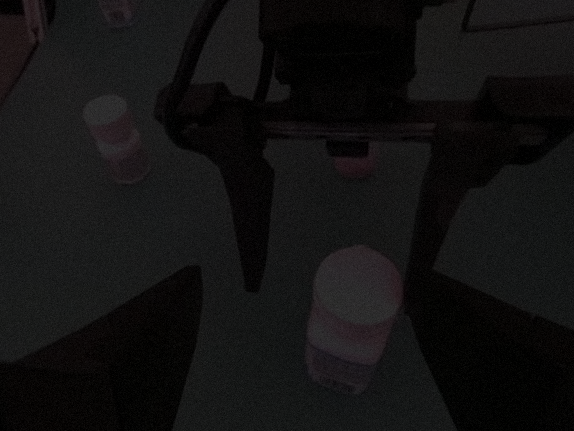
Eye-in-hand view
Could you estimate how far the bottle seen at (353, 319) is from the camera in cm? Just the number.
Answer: 16.4
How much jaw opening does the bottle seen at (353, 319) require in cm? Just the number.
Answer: 3.7
